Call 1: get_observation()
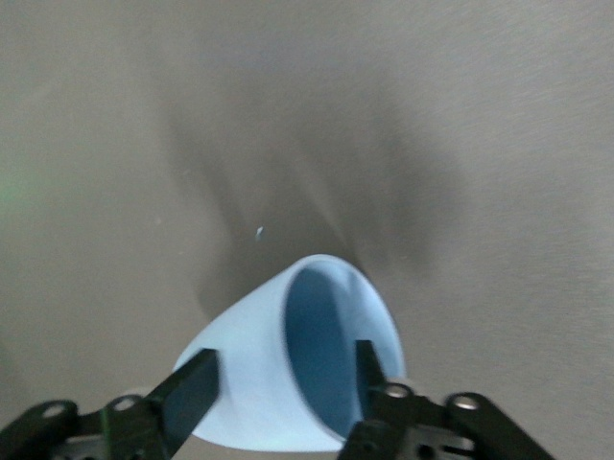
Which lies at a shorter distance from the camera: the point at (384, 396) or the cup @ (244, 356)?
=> The point at (384, 396)
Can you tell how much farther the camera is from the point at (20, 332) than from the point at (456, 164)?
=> Approximately 7.8 inches
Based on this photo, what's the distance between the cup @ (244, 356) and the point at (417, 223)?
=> Approximately 3.6 inches
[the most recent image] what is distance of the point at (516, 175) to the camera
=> Approximately 5.6 inches
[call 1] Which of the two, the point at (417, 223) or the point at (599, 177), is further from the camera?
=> The point at (417, 223)
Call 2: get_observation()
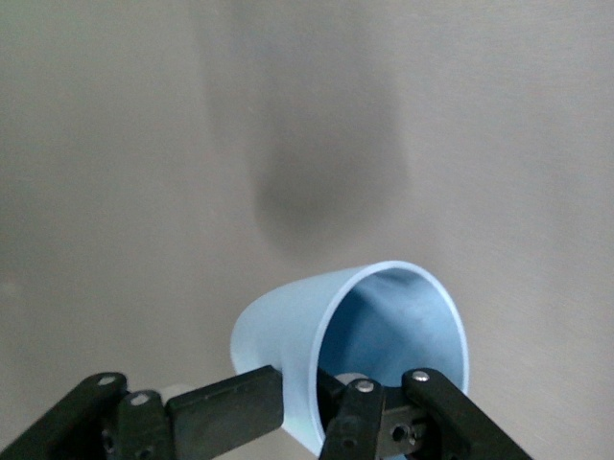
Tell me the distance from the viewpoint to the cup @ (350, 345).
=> Approximately 7.7 inches
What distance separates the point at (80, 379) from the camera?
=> Approximately 16.5 inches
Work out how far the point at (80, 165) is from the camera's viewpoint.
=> Approximately 13.6 inches
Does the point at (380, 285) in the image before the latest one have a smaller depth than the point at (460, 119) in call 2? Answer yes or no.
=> Yes
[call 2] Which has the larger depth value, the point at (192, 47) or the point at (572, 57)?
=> The point at (192, 47)
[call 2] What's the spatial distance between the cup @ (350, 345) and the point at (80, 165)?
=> Approximately 12.0 inches
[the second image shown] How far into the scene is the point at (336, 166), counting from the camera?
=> Approximately 10.8 inches
